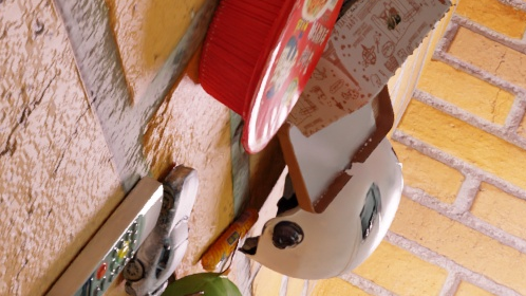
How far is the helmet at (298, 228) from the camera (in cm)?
126.4
